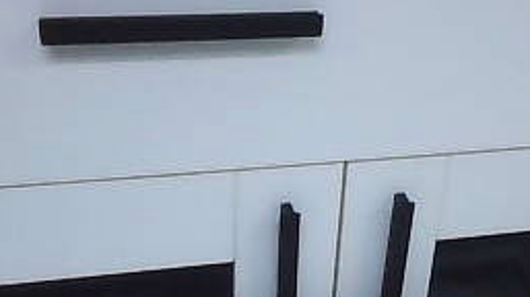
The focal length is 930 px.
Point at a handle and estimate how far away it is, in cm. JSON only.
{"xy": [182, 27], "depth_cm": 49.6}
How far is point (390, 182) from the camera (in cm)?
60.6
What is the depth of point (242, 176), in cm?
57.3
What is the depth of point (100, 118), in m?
0.527
